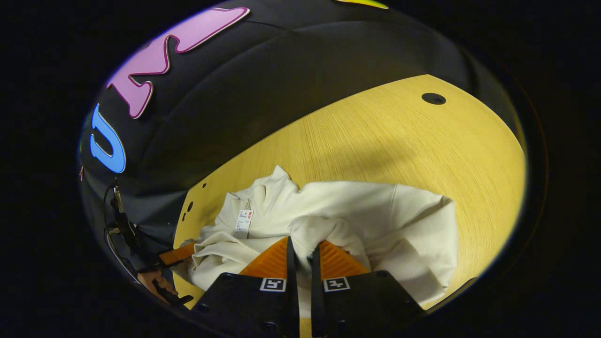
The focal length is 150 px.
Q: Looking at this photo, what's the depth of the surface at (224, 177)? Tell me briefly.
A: The depth is 407 millimeters.
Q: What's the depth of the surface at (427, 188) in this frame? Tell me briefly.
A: That's 127 millimeters.
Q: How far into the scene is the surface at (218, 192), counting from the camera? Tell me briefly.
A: That's 383 millimeters.
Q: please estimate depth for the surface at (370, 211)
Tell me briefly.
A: Estimated at 150 millimeters.
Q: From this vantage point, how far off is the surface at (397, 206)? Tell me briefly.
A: The camera is 133 millimeters from the surface at (397, 206).
